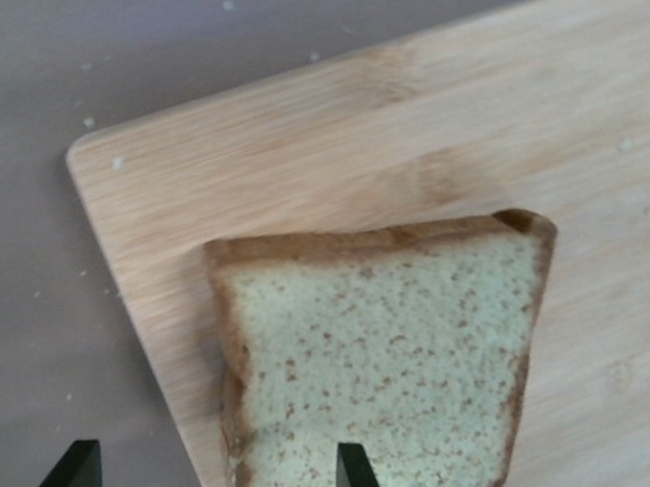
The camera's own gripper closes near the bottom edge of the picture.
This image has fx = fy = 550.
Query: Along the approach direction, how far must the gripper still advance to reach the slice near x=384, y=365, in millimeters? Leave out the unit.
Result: 21
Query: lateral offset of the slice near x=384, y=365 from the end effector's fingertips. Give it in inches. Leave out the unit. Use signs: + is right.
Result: 2.1
